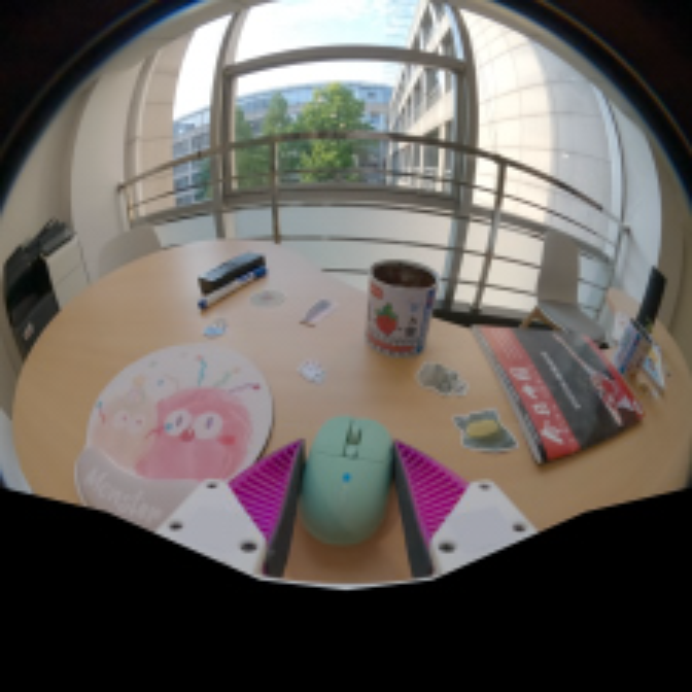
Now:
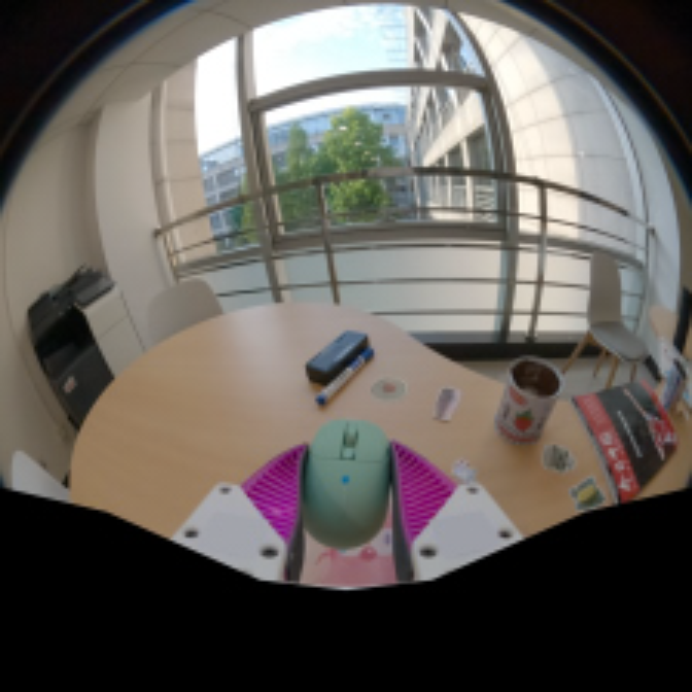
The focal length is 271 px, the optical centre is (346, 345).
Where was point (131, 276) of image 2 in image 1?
[92, 228]
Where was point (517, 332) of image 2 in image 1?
[461, 301]
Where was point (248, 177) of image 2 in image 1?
[211, 135]
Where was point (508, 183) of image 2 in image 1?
[466, 156]
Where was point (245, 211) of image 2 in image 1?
[203, 167]
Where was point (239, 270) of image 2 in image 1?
[190, 223]
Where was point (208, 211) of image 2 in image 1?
[169, 166]
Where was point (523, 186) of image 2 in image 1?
[483, 161]
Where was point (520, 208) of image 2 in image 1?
[476, 181]
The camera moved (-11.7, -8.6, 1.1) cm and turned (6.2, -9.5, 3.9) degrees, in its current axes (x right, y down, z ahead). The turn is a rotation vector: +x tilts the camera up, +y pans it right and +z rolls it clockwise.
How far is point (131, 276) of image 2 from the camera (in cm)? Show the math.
In image 1: (92, 228)
Lens distortion: too large to triangulate
Estimated depth ~ 138.9 cm
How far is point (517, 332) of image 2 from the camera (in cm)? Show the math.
In image 1: (461, 301)
Lens distortion: too large to triangulate
Estimated depth ~ 156.9 cm
